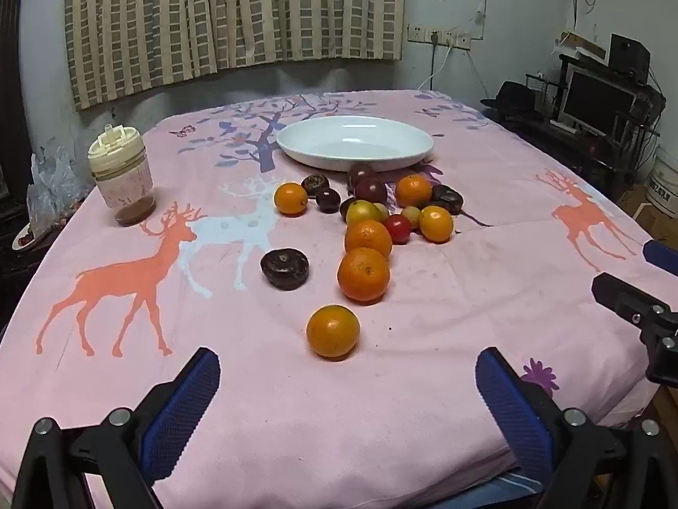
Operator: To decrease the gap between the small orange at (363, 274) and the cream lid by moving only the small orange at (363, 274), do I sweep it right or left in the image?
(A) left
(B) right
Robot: A
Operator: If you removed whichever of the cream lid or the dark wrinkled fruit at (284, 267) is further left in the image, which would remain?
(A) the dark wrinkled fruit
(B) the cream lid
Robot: A
